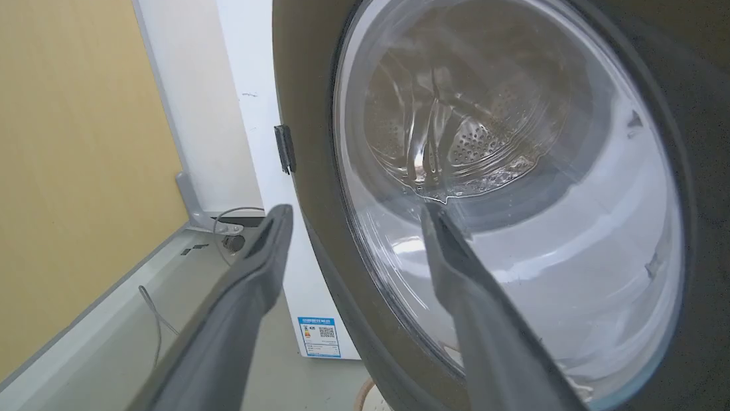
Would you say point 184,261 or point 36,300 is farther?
point 184,261

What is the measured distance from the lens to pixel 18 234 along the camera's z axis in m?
0.604

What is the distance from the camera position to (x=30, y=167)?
2.023 feet

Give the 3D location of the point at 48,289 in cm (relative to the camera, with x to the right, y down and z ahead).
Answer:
(-68.5, 18.3, 66.8)

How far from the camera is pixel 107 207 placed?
2.614 feet

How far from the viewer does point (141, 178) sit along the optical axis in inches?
34.91

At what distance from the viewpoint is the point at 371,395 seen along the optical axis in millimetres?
458

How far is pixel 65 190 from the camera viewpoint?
27.16 inches

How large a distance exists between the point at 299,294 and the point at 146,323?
529 millimetres

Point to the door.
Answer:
(505,163)

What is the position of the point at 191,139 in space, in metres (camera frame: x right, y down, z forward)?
(-0.562, -0.211, 1.024)

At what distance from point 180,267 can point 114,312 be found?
208 millimetres

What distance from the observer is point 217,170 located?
1.070 m

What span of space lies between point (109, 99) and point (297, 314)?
723 millimetres

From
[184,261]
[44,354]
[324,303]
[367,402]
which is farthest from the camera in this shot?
[184,261]

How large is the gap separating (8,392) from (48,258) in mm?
271

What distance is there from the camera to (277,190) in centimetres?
46.4

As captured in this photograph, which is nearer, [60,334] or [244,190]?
[60,334]
